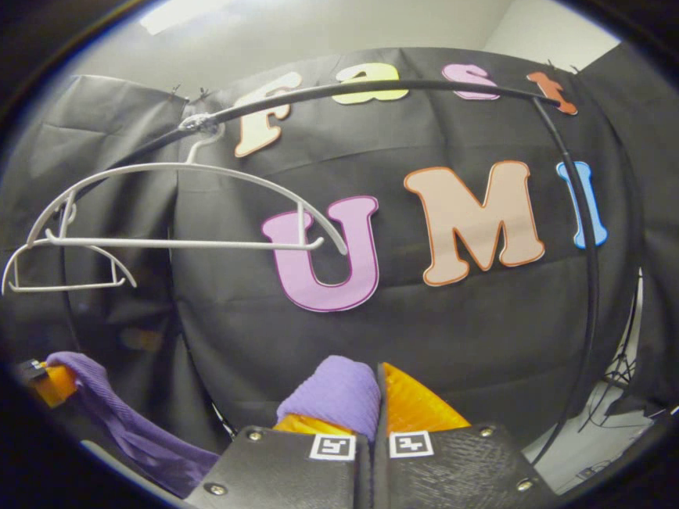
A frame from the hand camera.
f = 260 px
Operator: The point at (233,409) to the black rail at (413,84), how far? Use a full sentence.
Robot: Taking depth into account, the point at (233,409) and the black rail at (413,84) are 0.949 m apart.
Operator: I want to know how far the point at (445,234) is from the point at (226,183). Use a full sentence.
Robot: The point at (445,234) and the point at (226,183) are 0.623 m apart.
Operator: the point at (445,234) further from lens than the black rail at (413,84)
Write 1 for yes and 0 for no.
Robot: 1
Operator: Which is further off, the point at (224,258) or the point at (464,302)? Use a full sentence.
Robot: Of the point at (224,258) and the point at (464,302), the more distant from the viewpoint is the point at (224,258).
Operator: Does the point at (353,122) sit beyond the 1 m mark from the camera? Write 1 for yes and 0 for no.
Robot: 0
